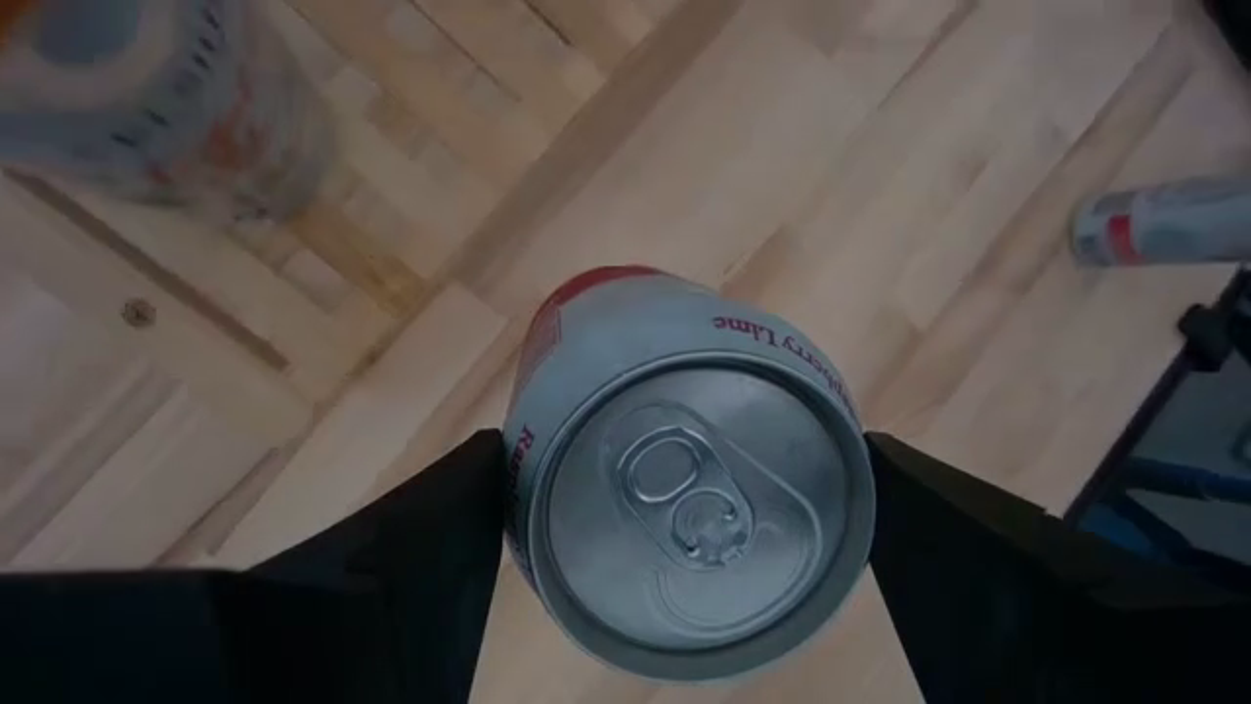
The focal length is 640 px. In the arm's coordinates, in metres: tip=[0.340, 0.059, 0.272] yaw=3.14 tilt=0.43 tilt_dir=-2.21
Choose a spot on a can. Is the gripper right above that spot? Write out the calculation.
Can: pixel (692, 476)
Going straight down, the gripper lands at: (688, 467)
Offset right in the picture ≈ -0.005 m
Offset up in the picture ≈ 0.002 m
Picture right, in the arm's axes = (cos(yaw), sin(yaw)) = (cos(3.14), sin(3.14)) = (-1.000, 0.002)
Picture up, in the arm's axes = (-sin(yaw), cos(yaw)) = (-0.002, -1.000)
Move = offset right × picture right + offset up × picture up = -0.005 × (-1.000, 0.002) + 0.002 × (-0.002, -1.000) = (0.005, -0.002) m
New position = tip + move = (0.340, 0.059) + (0.005, -0.002) = (0.345, 0.057) m
Distance to move = √(0.005² + (-0.002)²) = 0.005 m
Lined up (within 0.02 m)? 0.005 < 0.02, so yes
